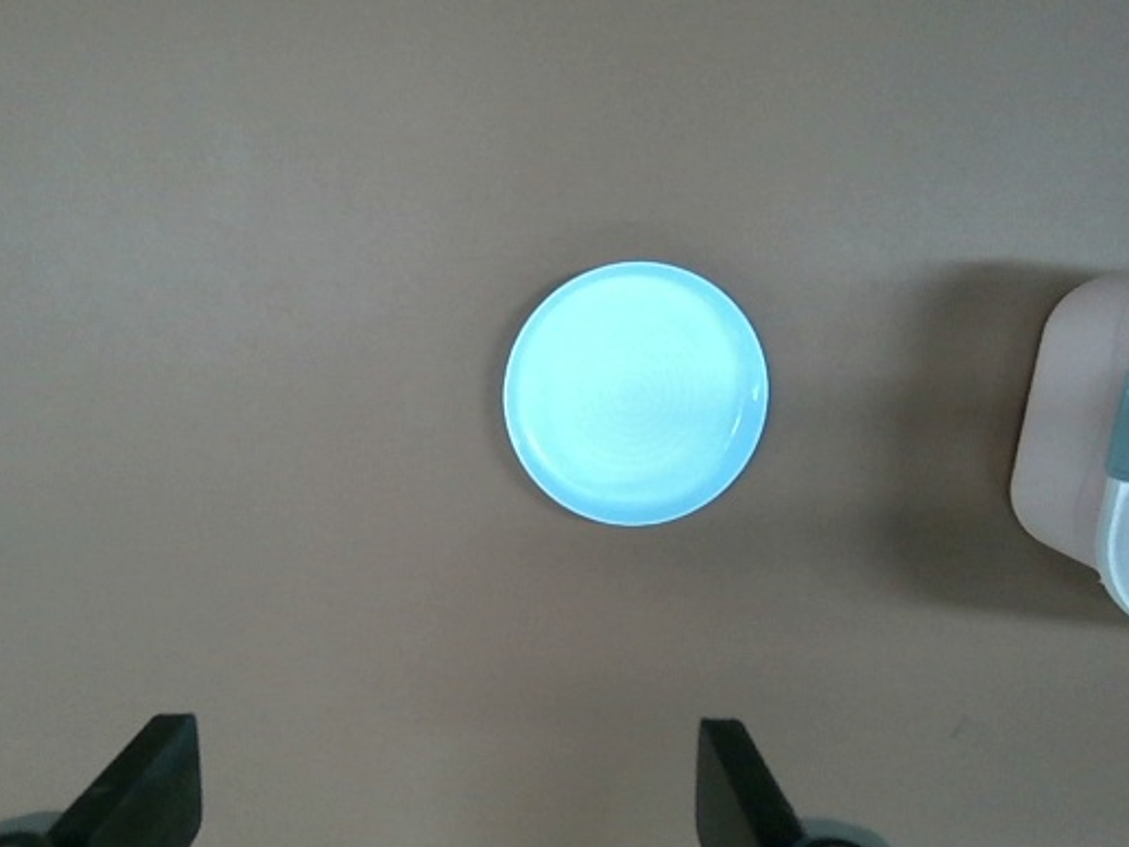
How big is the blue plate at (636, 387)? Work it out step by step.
True span ≈ 18.5 cm
Opposite edges: (636, 263), (636, 525)
Apparent span = 525 - 263 = 262 px
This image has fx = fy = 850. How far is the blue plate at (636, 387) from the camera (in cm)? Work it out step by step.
Distance = focal length × true span / apparent span = 850 × 18.5 / 262 = 60.0 cm
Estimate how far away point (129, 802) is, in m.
0.12
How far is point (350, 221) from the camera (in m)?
0.59
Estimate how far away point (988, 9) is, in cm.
57.6
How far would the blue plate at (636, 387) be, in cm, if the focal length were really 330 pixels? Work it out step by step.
Distance = focal length × true span / apparent span = 330 × 18.5 / 262 = 23.3 cm
